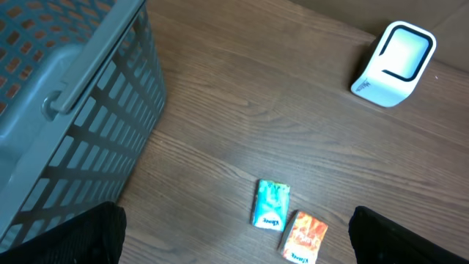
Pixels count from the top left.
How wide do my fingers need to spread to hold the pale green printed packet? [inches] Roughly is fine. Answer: 2
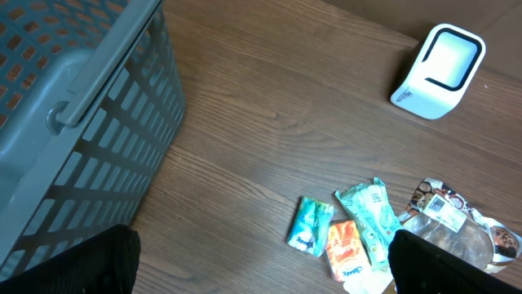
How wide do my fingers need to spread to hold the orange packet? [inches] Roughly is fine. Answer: 2
